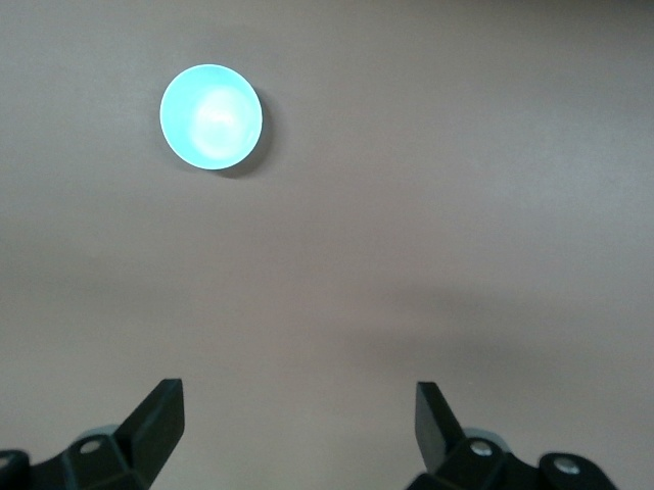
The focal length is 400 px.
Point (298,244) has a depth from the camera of 535 mm.
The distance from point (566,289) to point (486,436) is 248 mm.
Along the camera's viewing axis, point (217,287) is 542 mm out.
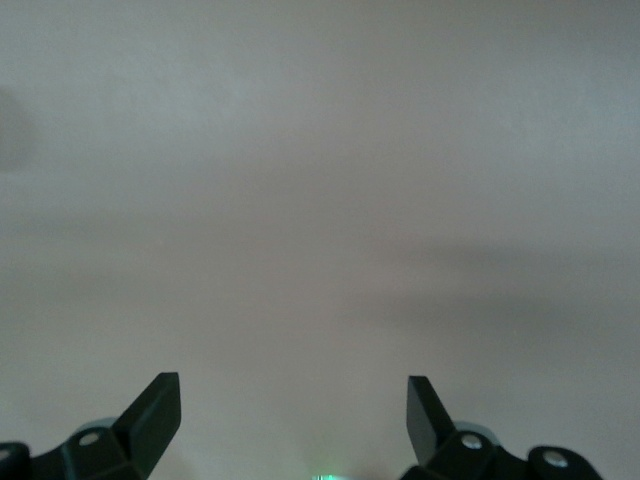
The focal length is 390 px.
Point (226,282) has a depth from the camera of 593 mm.
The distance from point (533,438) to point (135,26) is 871 mm.
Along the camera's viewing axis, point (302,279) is 588 mm out.
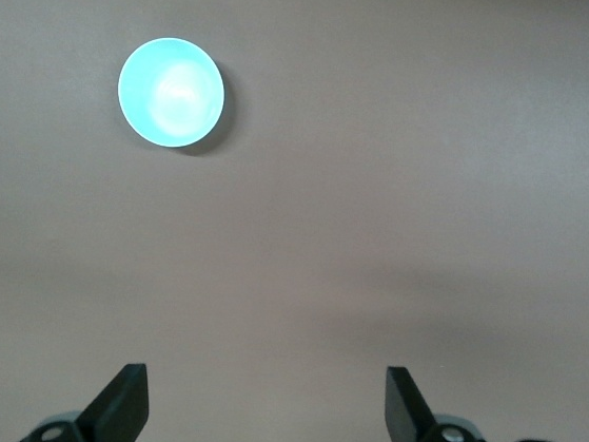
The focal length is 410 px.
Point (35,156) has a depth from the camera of 516 mm.
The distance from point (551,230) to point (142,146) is 548 mm.
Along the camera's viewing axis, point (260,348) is 561 mm out.
